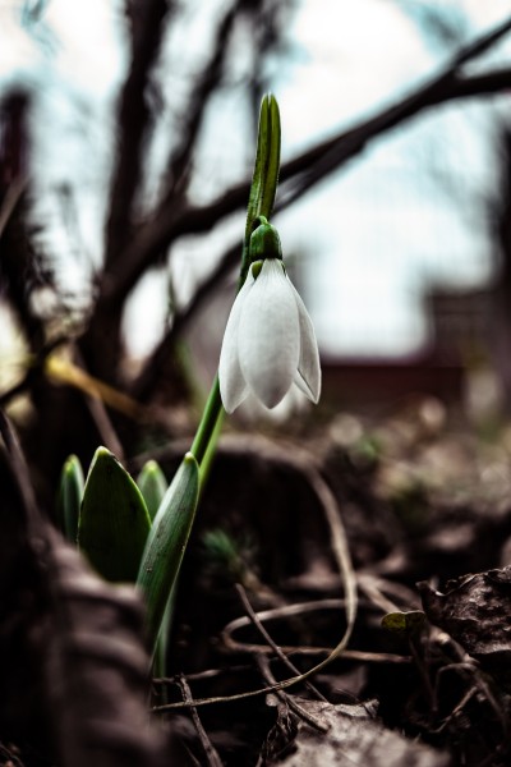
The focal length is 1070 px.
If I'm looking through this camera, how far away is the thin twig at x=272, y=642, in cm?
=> 21.8
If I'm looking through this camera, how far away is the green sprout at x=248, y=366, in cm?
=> 19.2
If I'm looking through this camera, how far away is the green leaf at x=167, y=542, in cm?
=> 20.5
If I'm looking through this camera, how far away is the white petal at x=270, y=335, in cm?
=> 19.3
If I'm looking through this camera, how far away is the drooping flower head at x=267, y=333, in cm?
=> 19.3
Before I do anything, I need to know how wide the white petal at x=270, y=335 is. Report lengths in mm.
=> 11
